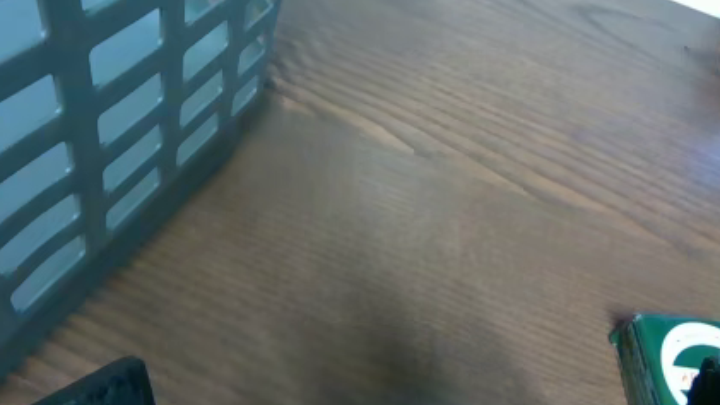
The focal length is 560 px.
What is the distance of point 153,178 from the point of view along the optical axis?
220mm

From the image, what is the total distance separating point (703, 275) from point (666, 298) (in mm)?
36

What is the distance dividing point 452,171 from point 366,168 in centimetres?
5.0

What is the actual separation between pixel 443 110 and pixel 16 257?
245 millimetres

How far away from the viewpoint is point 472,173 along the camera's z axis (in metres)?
0.32

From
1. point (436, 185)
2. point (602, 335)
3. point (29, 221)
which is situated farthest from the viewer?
point (436, 185)

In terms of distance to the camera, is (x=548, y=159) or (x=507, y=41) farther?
(x=507, y=41)

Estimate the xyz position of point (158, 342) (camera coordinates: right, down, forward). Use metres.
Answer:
(-0.078, 0.055, 0.228)

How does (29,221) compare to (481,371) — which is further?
(481,371)

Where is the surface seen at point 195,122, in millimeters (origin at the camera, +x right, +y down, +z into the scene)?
(-62, -31, 219)

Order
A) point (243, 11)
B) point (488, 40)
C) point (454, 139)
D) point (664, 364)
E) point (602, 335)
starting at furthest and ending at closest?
point (488, 40), point (454, 139), point (602, 335), point (664, 364), point (243, 11)

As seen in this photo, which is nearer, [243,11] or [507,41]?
[243,11]

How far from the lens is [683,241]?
31.2 cm

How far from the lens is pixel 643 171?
1.136ft

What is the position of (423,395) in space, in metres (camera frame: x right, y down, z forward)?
(0.027, 0.080, 0.230)

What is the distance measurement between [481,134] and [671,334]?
16.0cm

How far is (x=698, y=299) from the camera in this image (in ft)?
0.94

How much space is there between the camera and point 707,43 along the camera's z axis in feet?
1.58

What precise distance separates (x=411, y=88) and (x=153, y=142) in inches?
7.54

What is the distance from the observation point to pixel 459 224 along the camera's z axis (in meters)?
0.29

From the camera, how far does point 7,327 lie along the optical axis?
0.18m

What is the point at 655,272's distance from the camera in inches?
11.54

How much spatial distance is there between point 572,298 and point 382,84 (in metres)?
0.17
